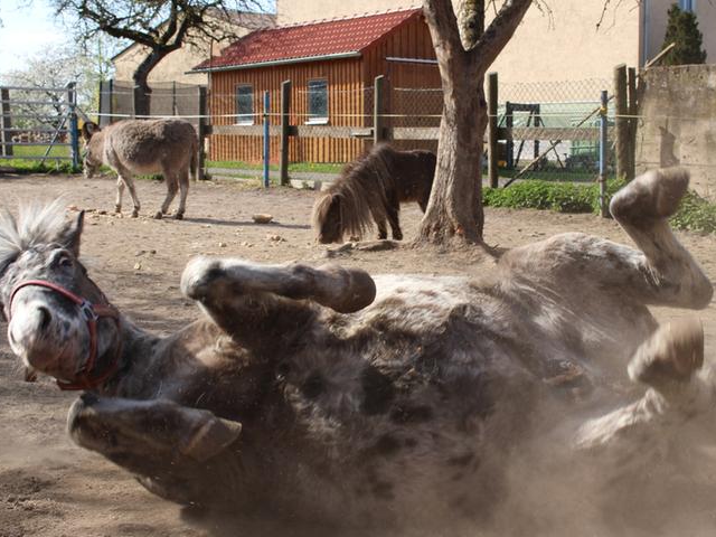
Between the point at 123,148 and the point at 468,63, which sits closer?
the point at 468,63

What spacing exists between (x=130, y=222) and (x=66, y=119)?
1413cm

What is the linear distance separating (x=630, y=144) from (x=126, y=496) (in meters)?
12.3

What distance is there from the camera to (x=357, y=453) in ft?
9.59

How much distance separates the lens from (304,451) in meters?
3.00

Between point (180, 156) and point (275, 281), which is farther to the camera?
point (180, 156)

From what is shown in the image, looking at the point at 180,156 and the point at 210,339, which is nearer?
the point at 210,339

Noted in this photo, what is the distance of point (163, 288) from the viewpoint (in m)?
8.09

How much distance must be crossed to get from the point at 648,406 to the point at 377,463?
0.87 m

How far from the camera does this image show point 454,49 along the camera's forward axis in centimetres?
974

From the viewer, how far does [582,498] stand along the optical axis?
2877mm

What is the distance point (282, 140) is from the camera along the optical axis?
67.5 ft

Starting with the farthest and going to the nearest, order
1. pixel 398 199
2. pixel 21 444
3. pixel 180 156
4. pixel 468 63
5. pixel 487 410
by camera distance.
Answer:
pixel 180 156 → pixel 398 199 → pixel 468 63 → pixel 21 444 → pixel 487 410

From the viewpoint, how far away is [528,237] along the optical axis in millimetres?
11794

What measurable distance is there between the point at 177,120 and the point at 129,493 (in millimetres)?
11904

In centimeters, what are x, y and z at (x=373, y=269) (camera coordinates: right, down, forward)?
(15, 1, 913)

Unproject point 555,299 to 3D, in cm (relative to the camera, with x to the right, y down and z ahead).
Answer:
(76, 12, 342)

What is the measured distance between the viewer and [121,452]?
3.05 m

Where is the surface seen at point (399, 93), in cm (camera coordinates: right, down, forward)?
(117, -489, 2505)

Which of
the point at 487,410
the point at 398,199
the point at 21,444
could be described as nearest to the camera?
the point at 487,410

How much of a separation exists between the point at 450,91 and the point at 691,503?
24.4 ft

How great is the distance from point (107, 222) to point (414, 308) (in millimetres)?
10905

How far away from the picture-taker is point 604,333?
328 cm
